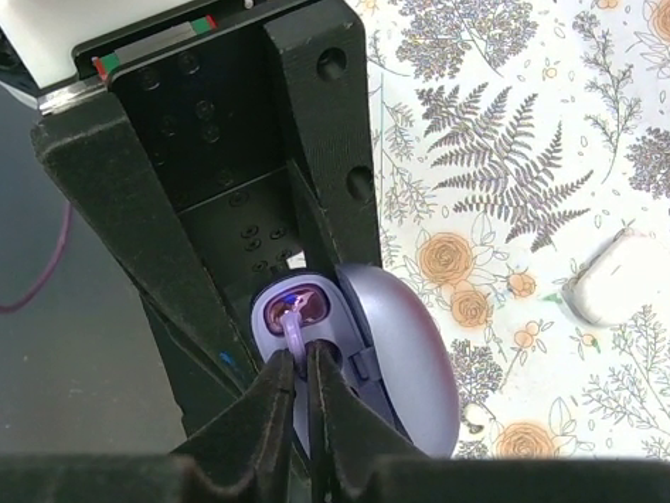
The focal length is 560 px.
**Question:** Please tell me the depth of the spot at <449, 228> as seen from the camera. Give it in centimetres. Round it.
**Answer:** Roughly 43 cm.

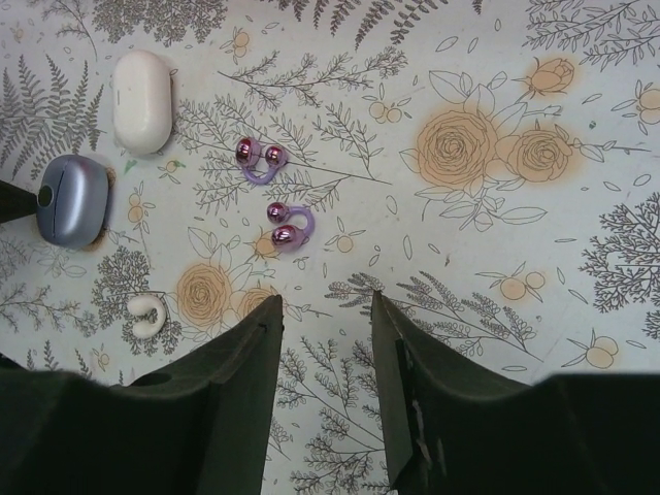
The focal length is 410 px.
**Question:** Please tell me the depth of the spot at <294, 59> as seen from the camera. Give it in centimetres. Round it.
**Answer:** Roughly 24 cm.

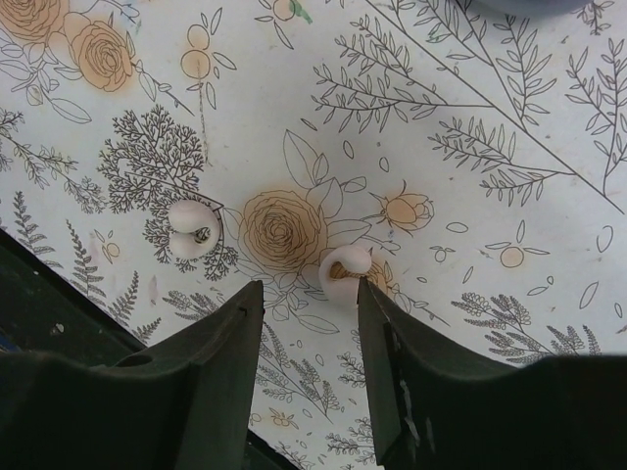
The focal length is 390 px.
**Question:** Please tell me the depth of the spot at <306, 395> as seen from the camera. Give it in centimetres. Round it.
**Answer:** Roughly 20 cm.

